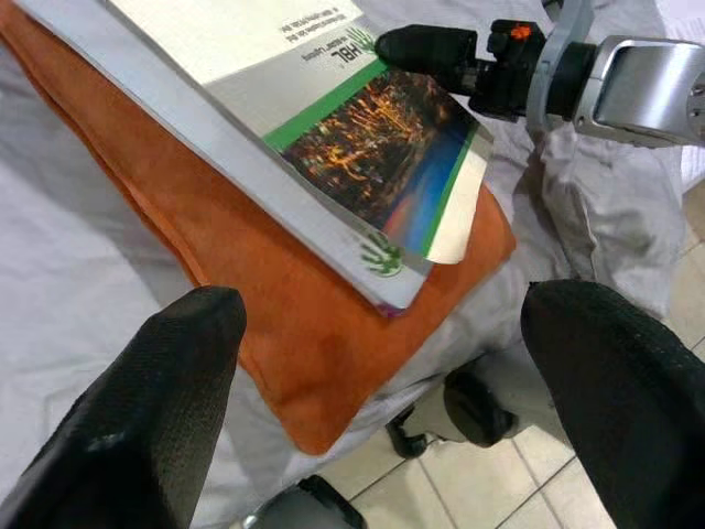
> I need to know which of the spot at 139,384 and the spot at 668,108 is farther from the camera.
the spot at 668,108
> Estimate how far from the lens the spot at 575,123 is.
27.1 centimetres
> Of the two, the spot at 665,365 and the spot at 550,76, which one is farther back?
the spot at 550,76
